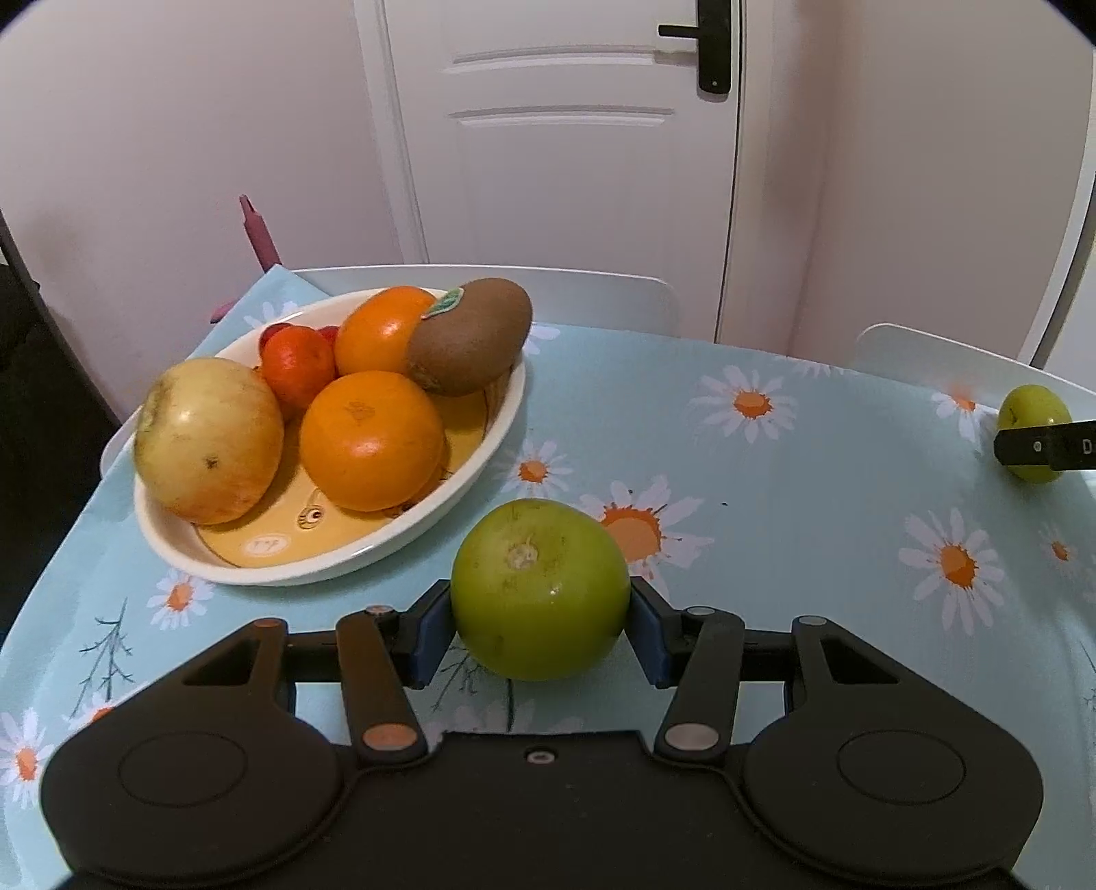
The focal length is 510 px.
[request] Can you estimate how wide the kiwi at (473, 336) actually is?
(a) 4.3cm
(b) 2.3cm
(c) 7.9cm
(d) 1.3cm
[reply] a
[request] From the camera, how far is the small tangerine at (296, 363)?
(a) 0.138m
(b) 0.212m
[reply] b
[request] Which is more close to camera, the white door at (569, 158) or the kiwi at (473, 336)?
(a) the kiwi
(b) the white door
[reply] a
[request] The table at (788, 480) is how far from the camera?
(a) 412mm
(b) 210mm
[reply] b
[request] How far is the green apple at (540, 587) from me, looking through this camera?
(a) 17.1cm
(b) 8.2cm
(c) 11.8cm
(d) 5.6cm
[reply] c
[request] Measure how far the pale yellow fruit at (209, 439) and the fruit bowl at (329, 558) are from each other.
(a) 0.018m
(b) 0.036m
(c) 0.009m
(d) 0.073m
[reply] d
